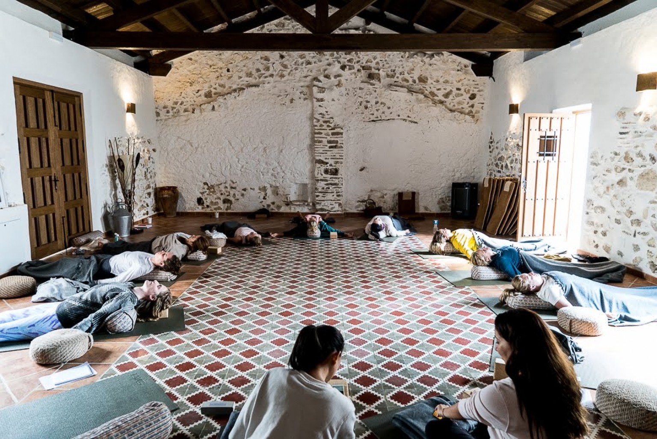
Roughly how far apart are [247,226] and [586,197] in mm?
5132

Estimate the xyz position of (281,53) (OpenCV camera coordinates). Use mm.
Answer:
(-1015, -3593, 10367)

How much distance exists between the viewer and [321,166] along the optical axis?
10672mm

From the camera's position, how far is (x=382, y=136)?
10656mm

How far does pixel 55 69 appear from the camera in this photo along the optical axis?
6723mm

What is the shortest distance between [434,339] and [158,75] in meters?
8.97

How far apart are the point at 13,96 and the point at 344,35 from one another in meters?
4.73

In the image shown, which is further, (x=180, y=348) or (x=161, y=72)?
(x=161, y=72)

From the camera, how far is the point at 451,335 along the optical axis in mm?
3910

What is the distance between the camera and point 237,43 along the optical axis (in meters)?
7.80

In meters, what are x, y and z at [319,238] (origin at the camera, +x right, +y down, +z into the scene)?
(-0.15, 0.33, 8.03)

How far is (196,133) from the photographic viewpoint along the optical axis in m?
10.7

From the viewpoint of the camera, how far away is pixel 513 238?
8.12 metres

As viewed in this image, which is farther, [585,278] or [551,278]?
[585,278]

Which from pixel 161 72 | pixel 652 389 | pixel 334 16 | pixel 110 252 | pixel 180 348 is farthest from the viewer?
pixel 161 72

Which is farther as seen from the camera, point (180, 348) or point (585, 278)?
point (585, 278)

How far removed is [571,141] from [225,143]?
22.9 ft

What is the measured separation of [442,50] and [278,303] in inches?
206

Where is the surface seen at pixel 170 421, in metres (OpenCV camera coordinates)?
(-0.83, 1.05, 2.50)

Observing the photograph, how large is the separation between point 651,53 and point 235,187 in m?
8.06

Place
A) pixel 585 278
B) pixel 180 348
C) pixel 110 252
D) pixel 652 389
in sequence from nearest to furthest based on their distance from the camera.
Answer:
1. pixel 652 389
2. pixel 180 348
3. pixel 585 278
4. pixel 110 252

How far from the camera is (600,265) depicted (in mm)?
5570

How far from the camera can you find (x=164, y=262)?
206 inches
